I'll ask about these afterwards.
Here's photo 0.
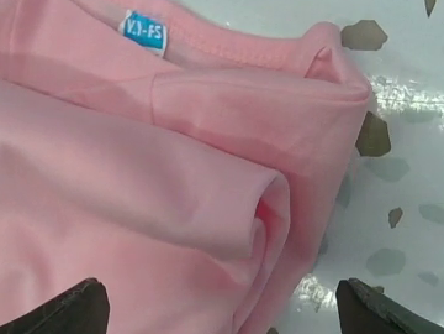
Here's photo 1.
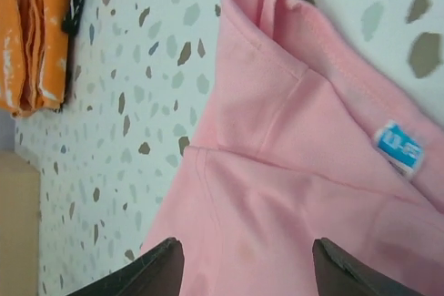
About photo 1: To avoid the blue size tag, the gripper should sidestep left.
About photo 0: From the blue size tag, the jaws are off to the right as seen in the photo.
